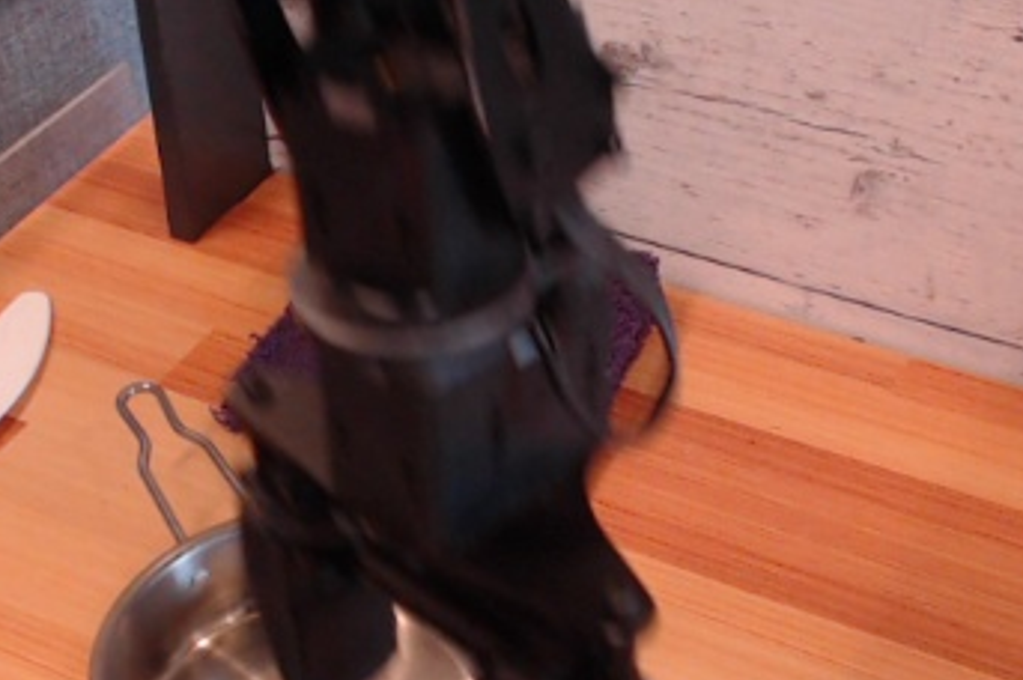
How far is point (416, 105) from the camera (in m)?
0.26
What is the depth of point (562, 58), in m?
0.27
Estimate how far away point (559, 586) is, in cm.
30.2
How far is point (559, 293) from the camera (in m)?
0.30
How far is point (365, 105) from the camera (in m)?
0.26
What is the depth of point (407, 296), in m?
0.28
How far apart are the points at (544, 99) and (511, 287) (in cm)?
3.2
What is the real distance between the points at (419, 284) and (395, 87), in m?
0.03
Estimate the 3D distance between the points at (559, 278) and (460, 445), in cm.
3.2
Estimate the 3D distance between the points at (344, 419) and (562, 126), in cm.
6.5
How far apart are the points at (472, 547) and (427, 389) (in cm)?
3.3
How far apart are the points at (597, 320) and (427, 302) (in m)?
0.04
